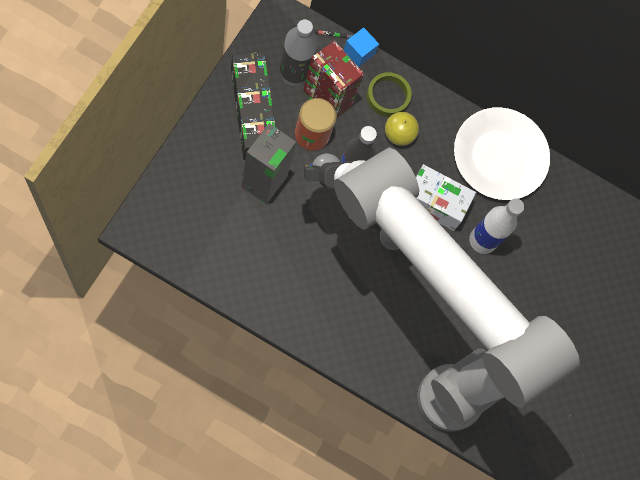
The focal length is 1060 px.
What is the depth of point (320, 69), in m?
2.089
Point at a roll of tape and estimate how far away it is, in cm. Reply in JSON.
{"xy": [392, 78], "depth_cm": 226.3}
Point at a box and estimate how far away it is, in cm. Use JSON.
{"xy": [268, 163], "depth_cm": 197.6}
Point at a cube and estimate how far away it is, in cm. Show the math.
Position in the image: (361, 47)
Endpoints: (352, 37), (370, 57)
Size in pixels = √((370 − 352)² + (57 − 37)²) = 27 px
Real size ≈ 5.7 cm
Depth = focal length × real size ÷ size in pixels = 1060 × 5.7 ÷ 27 = 223.8 cm
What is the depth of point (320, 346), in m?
2.099
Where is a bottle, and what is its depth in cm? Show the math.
Position in the image: (298, 53)
Endpoints: (284, 49), (312, 56)
Size in pixels = √((312 − 284)² + (56 − 49)²) = 29 px
Real size ≈ 5.8 cm
Depth = focal length × real size ÷ size in pixels = 1060 × 5.8 ÷ 29 = 212.0 cm
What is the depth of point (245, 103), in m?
2.147
